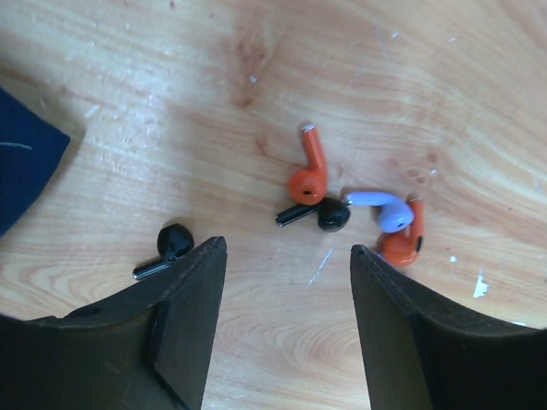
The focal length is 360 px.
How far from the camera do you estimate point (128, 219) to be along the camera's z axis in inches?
6.15

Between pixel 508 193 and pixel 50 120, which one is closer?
pixel 50 120

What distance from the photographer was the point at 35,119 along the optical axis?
12.2cm

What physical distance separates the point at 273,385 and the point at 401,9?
193 mm

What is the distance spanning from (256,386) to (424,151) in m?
0.15

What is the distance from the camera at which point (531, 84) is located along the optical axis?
0.16 m

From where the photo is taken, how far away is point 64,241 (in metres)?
0.16

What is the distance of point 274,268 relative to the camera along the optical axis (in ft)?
0.57

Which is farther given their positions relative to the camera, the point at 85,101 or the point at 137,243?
the point at 137,243

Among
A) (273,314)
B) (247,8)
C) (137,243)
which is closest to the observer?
(247,8)

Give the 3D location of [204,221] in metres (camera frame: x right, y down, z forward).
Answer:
(-0.030, 0.007, 0.161)

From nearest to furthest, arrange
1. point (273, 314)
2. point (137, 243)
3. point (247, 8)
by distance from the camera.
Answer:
point (247, 8)
point (137, 243)
point (273, 314)

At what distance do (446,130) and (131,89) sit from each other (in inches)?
5.27

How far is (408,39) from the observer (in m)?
0.14

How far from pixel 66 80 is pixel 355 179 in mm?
122

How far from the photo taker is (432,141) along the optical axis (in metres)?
0.16

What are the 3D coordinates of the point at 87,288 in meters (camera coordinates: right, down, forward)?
(-0.084, 0.038, 0.165)

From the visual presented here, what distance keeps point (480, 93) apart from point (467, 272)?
0.09 m

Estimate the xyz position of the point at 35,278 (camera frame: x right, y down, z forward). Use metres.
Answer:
(-0.104, 0.032, 0.160)

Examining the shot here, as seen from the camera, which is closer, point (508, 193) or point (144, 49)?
point (144, 49)

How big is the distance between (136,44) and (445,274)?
179 millimetres

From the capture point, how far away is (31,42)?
0.425 ft

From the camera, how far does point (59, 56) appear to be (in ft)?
0.43
